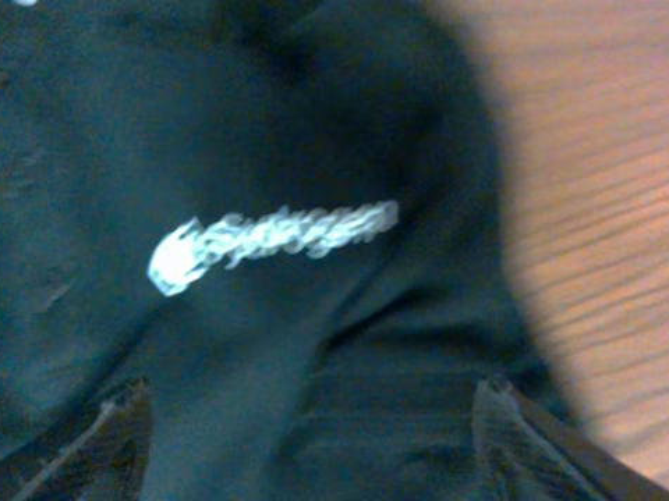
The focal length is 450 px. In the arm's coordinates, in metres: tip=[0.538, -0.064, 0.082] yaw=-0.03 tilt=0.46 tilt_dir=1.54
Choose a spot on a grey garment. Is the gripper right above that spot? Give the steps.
Grey garment: at (84, 123)
Going straight down, the gripper lands at: (311, 342)
Error right in the image ~ -0.093 m
Error up in the image ~ 0.088 m
Image right, in the arm's axes = (cos(yaw), sin(yaw)) = (cos(-0.03), sin(-0.03)) = (1.000, -0.030)
Image up, in the arm's axes = (-sin(yaw), cos(yaw)) = (0.030, 1.000)
Move = error right * image right + error up * image up = -0.093 * (1.000, -0.030) + 0.088 * (0.030, 1.000) = (-0.090, 0.091) m
Target = tip + move = (0.538, -0.064) + (-0.090, 0.091) = (0.448, 0.027) m
Length of the move = sqrt((-0.090)**2 + 0.091**2) = 0.128 m
Lined up (within 0.02 m)? 0.128 >= 0.02, so no
